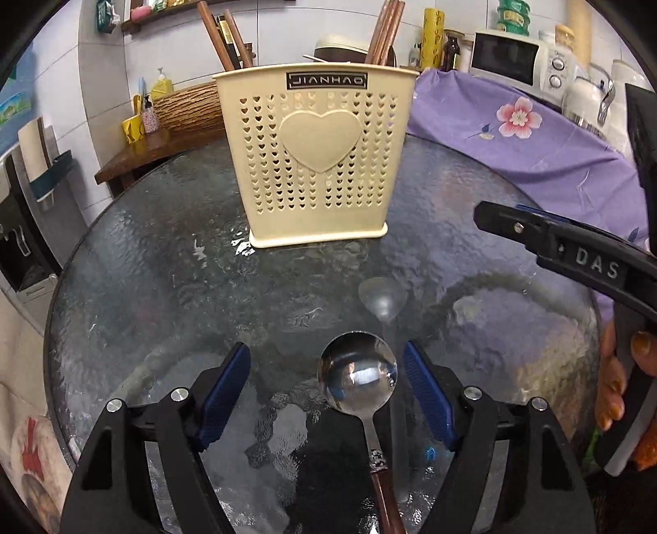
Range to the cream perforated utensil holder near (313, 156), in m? Somewhere near 0.168 meters.
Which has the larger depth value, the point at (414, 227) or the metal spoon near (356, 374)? That would be the point at (414, 227).
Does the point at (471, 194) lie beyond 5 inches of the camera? Yes
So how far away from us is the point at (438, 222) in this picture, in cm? The depth is 26.5 centimeters.
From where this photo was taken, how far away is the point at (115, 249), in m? The depth is 0.231 meters.
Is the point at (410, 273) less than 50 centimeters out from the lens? Yes
